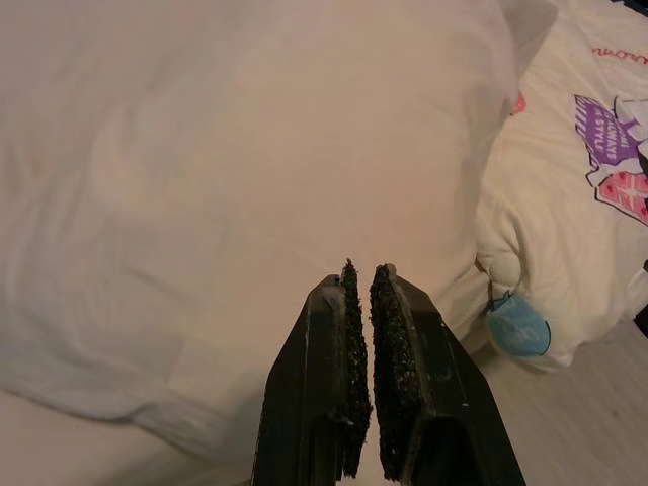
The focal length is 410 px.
> Which lies at the greater depth: the spot at pixel [334, 43] or the spot at pixel [154, 167]? Tell me briefly.
The spot at pixel [334, 43], I'd say.
> Between the spot at pixel [154, 167] and the spot at pixel [387, 165], what's the distance (inches)? Tell me briefly.
Straight line: 6.9 in.
> I'm trying to figure out if the spot at pixel [387, 165] or the spot at pixel [578, 249] is closer to the camera. Which? Tell me briefly.
The spot at pixel [387, 165], I think.
> Along the viewing direction, how far away is the spot at pixel [388, 39] (inches)? Tell me briefly.
Somewhere near 14.6 in.
> So how far away from us is the spot at pixel [461, 131] in this picture (inches)? Tell me briefly.
It's 13.9 in away.
